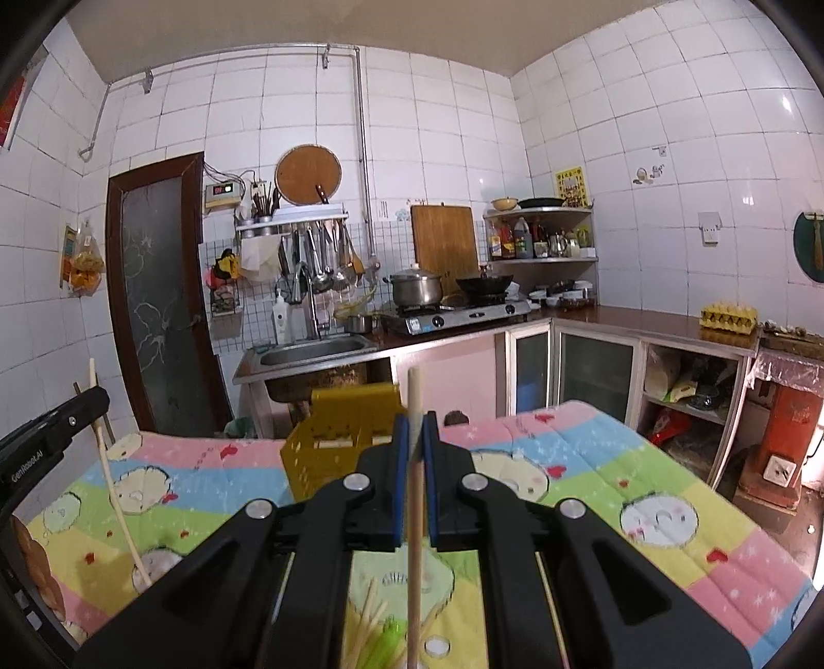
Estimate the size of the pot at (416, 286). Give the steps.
Real span ≈ 24.7 cm
Opposite edges: (392, 299), (439, 277)
Span in the image = √((439 − 392)² + (299 − 277)²) = 52 px
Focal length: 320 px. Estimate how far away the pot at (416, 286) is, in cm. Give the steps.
Distance = focal length × real span ÷ span in the image = 320 × 24.7 ÷ 52 = 152.0 cm
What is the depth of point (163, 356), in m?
1.35
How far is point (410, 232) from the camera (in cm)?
182.1
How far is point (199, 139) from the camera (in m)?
1.21
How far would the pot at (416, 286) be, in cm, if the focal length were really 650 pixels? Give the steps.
Distance = focal length × real span ÷ span in the image = 650 × 24.7 ÷ 52 = 308.8 cm
